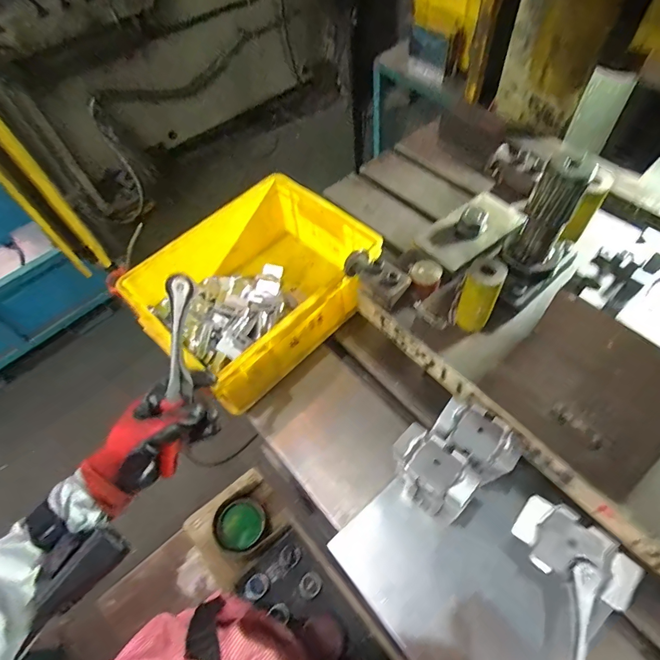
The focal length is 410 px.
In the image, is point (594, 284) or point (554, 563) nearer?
point (554, 563)

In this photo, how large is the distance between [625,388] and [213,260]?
63.6 cm

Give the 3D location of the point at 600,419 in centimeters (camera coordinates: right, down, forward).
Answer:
(30.3, 10.0, 46.0)

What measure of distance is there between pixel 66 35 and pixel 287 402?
2160 millimetres

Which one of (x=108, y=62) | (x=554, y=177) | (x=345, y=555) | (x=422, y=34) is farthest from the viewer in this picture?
(x=108, y=62)

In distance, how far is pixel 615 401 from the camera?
1.525ft

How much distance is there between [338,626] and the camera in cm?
57.6

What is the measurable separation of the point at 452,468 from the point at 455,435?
0.038 meters

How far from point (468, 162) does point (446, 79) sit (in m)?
0.630

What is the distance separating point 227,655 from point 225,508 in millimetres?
261

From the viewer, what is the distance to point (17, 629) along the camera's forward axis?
1.090 feet

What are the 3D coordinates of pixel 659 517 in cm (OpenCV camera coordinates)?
(32.0, 18.2, 40.0)

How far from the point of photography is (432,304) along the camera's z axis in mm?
553

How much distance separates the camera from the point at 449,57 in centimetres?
127.9

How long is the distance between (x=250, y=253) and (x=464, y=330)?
45.8 centimetres

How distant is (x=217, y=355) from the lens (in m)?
0.598

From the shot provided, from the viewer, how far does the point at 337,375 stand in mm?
648

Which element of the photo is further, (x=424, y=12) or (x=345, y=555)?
(x=424, y=12)

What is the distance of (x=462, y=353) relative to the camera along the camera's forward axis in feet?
1.701

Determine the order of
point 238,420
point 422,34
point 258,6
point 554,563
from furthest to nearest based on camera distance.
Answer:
point 258,6 > point 238,420 > point 422,34 > point 554,563

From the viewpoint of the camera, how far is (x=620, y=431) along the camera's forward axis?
0.451m

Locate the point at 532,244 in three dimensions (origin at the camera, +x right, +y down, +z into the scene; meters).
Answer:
(0.247, -0.104, 0.503)

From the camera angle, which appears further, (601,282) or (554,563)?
(601,282)
